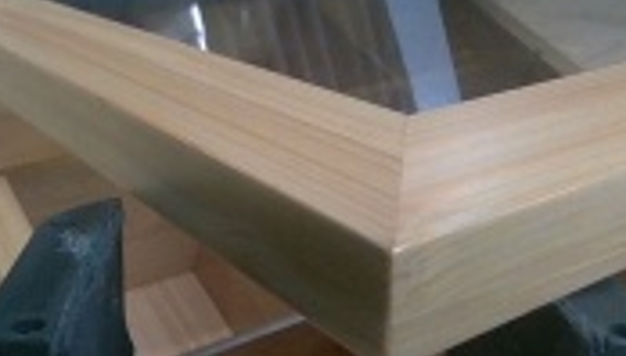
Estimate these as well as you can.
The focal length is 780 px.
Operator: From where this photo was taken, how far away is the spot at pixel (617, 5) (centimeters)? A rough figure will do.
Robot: The spot at pixel (617, 5) is at a depth of 26 cm.
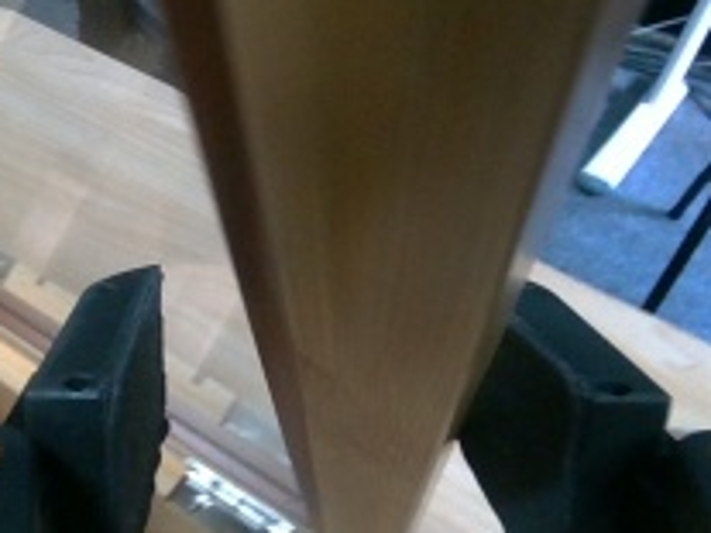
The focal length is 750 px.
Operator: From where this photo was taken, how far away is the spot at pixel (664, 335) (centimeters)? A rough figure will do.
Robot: The spot at pixel (664, 335) is at a depth of 40 cm.
